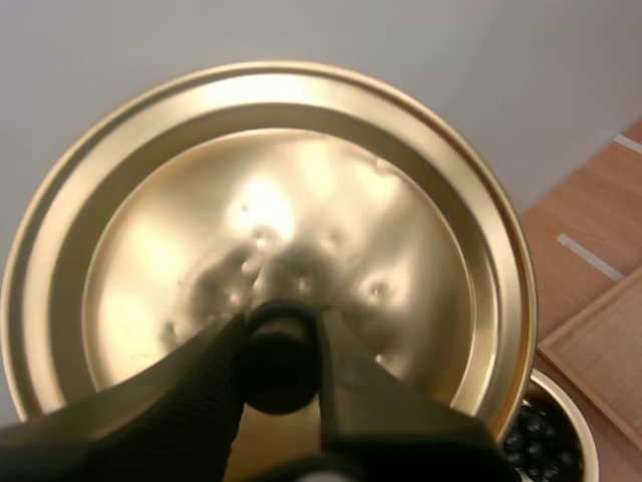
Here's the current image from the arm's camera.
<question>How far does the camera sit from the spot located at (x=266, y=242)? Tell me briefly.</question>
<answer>Depth: 0.138 m.</answer>
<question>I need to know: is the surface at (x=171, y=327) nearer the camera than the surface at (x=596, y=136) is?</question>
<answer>yep</answer>
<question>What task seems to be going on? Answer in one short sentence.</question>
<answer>A gripper seems to be handling a round gold-coloured metal dish or pan.</answer>
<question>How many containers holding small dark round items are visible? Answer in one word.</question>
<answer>One</answer>
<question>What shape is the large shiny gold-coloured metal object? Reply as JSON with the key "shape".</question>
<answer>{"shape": "round"}</answer>
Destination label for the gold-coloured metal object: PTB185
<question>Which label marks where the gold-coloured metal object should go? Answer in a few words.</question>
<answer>Label PTB185</answer>
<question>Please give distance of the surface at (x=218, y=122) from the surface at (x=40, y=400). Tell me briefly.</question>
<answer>I get 0.112 m.</answer>
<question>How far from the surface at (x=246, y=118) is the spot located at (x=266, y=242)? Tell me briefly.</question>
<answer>Just about 0.043 m.</answer>
